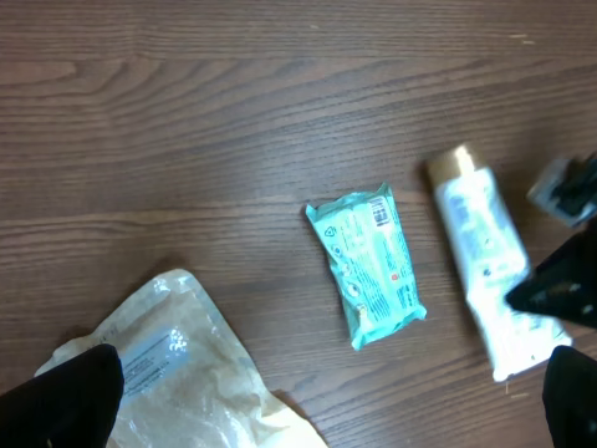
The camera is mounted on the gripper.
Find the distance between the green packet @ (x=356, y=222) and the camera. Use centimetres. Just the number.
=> 34.5
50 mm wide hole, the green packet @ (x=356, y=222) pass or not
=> no
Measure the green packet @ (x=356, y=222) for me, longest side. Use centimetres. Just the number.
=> 12.5
